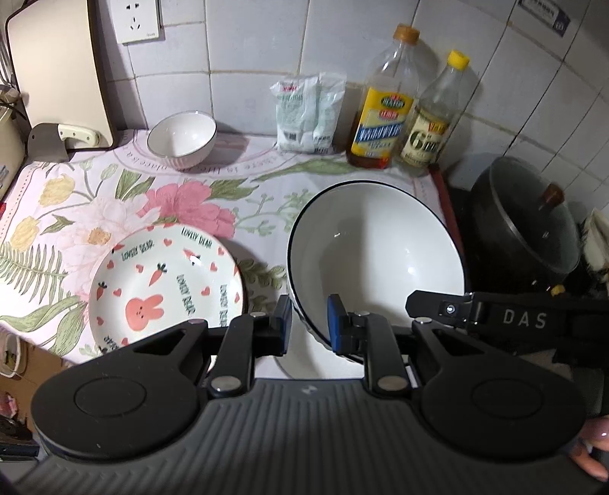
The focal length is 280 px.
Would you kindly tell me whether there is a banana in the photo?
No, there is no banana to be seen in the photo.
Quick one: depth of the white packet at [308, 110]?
43.1 cm.
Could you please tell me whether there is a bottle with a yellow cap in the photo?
Yes, there is a bottle with a yellow cap near the wall.
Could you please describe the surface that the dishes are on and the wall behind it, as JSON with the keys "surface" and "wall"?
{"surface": "a counter or table covered with a floral cloth", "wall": "pale tiles"}
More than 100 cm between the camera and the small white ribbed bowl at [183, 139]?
No.
